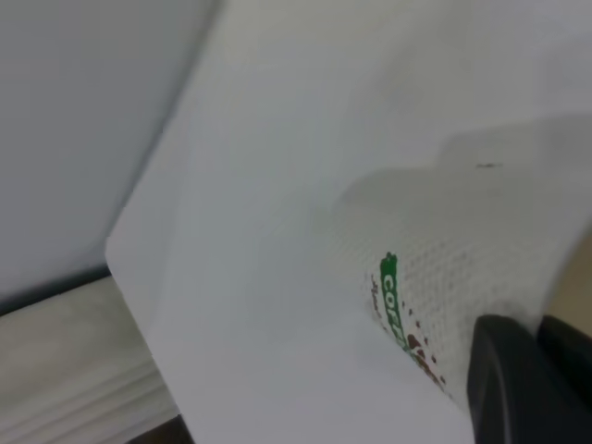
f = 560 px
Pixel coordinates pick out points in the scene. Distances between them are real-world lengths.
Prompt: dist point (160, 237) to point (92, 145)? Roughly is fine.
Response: Around 0.11 meters.

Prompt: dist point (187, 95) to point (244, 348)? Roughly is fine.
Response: Around 0.22 meters.

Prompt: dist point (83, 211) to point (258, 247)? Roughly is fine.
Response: Around 0.28 meters.

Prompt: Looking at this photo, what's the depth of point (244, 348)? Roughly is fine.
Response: 0.51 meters.

